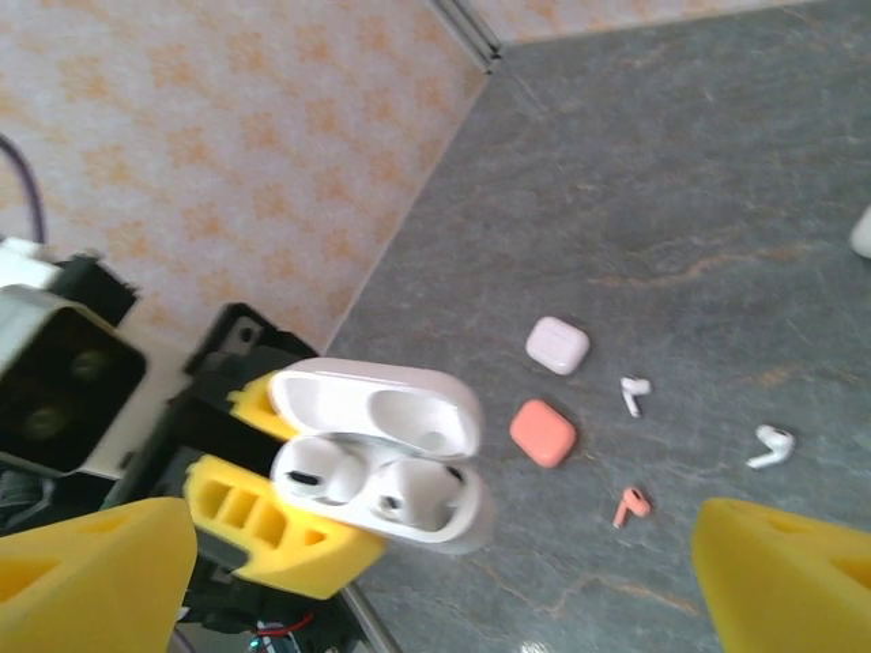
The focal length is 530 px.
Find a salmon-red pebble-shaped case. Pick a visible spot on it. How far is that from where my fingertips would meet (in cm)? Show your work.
Where the fingertips would meet: pixel (443, 522), depth ≈ 9.3 cm
Salmon-red pebble-shaped case: pixel (543, 433), depth ≈ 45.9 cm
Forward = object depth - fingertip depth = 45.9 - 9.3 = 36.6 cm
Right of the fingertips ≈ 8.8 cm
Down from the fingertips ≈ 6.1 cm
Total distance = sqrt(forward^2 + right^2 + down^2) = sqrt(36.6^2 + 8.8^2 + 6.1^2) = 38.1 cm
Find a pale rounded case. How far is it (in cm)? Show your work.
Pixel: (558, 344)
Edge pixels: (544, 366), (570, 324)
Apparent size = sqrt((570 - 544)^2 + (366 - 324)^2) = 49 px
Physical size ≈ 4.5 cm
Depth = focal length * physical size / apparent size = 530 * 4.5 / 49 = 48.7 cm
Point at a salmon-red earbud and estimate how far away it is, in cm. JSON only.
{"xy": [628, 506], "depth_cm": 39.4}
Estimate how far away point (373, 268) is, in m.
0.797
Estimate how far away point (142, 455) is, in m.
0.183
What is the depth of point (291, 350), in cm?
22.4
